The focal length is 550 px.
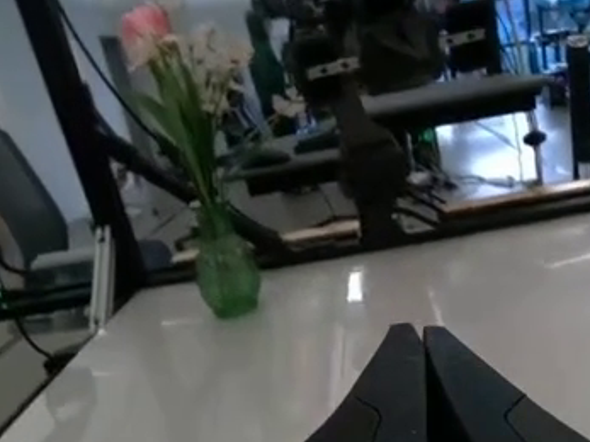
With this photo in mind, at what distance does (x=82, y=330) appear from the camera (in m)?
0.822

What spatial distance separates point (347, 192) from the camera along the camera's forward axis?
2.507 feet

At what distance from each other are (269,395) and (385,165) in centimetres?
37.5

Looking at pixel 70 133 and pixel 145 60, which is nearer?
pixel 145 60

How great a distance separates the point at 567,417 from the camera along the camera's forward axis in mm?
345

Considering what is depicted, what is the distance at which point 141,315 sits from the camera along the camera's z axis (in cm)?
72.8

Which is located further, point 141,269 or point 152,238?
point 152,238

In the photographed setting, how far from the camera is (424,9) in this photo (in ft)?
1.636

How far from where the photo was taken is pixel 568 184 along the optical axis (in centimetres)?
81.1

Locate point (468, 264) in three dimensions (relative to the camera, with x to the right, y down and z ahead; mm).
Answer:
(208, 52, 638)

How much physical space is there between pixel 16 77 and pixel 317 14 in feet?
17.124

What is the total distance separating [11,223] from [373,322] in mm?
1683

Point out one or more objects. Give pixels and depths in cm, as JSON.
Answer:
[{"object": "green vase", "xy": [225, 277], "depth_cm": 63.6}]

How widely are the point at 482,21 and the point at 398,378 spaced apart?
497 mm

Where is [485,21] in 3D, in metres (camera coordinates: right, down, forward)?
(0.177, -0.184, 0.501)

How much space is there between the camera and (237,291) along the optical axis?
641mm

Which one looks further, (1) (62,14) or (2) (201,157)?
(1) (62,14)

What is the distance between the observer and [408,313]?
553 millimetres
